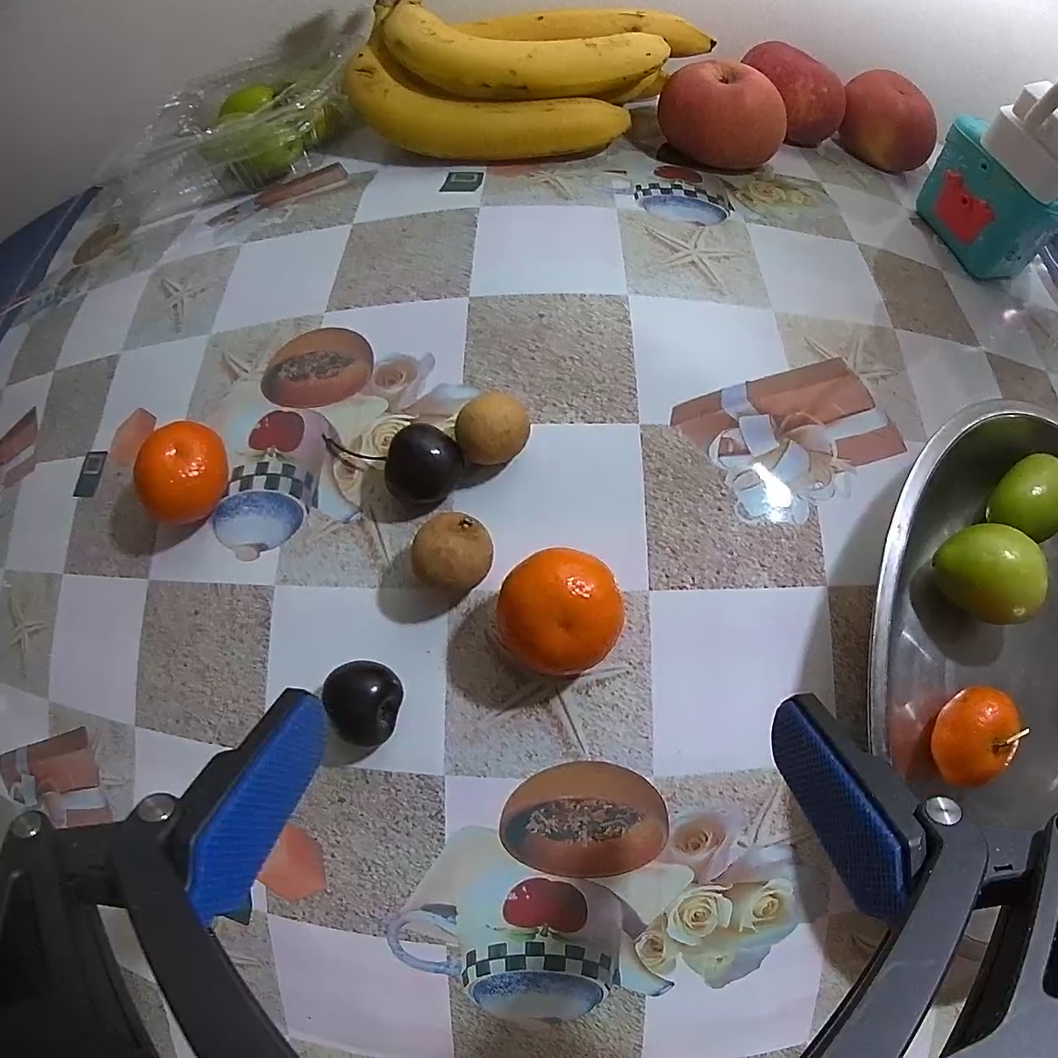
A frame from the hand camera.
Prompt: What would you say the width of the brown fruit at (449, 553) is?
Response: Approximately 2.5 cm.

Prompt: What's the range from the camera to the orange at (561, 600)?
Response: About 14.5 cm from the camera.

Prompt: Give me the width of the orange at (561, 600), please.
Response: 3.6 cm, roughly.

Prompt: Depth estimate for the dark fruit at (361, 695), please.
Response: 15.0 cm, roughly.

Prompt: what is distance between the dark fruit at (361, 695) and the orange at (561, 600)
Response: Somewhere around 6.7 cm.

